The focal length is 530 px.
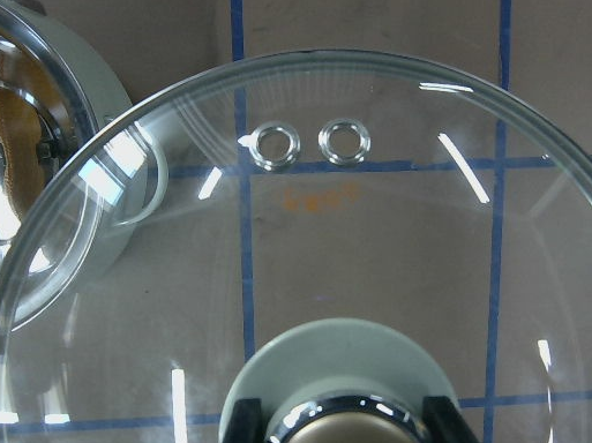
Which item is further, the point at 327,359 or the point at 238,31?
the point at 238,31

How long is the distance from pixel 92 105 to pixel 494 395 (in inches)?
17.11

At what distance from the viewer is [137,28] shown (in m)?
0.45

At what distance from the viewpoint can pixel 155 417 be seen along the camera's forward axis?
0.24 m

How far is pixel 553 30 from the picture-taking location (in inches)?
18.47

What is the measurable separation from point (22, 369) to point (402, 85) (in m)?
0.17

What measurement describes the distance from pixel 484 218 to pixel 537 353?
0.438 ft

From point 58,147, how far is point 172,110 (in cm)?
28.3

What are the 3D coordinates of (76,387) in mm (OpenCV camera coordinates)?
(-85, 64, 208)

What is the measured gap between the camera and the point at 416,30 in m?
0.46

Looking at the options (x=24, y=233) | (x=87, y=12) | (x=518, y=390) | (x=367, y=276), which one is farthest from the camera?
(x=518, y=390)

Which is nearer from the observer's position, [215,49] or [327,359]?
[327,359]

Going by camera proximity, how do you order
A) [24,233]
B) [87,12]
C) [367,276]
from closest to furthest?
1. [24,233]
2. [367,276]
3. [87,12]

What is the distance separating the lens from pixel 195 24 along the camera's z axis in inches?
17.87

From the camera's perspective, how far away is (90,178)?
0.18m

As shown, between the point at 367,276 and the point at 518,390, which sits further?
the point at 518,390

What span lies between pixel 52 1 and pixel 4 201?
170mm

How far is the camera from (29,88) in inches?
16.10

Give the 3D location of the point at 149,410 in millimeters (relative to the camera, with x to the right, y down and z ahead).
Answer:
(-65, 84, 237)

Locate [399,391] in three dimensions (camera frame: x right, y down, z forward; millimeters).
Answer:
(28, 46, 143)

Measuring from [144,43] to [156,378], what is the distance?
31.2cm

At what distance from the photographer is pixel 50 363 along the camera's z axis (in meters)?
0.20

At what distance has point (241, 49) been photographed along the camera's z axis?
45.9cm
